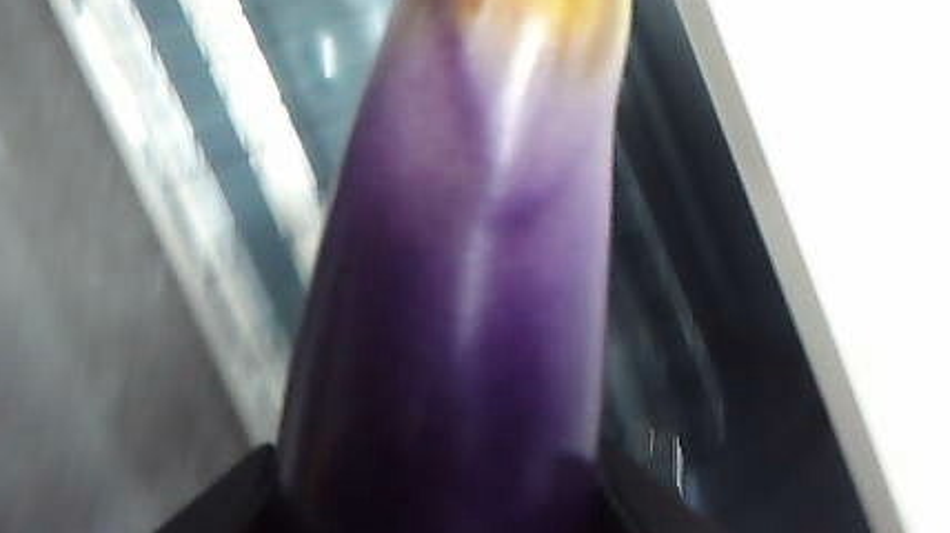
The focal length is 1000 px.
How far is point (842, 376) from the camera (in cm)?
19.7
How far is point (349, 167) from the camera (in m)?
0.10
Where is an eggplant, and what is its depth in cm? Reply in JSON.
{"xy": [440, 425], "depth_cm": 8.8}
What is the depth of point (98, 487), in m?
0.29
